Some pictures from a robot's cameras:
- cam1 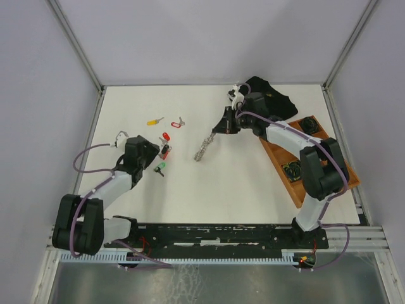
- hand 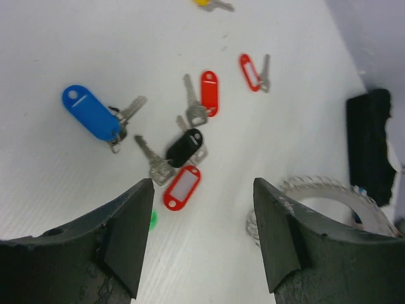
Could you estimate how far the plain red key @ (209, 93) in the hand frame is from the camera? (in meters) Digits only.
0.261
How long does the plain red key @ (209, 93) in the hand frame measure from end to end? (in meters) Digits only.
0.048
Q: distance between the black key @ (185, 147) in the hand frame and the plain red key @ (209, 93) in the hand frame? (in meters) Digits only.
0.066
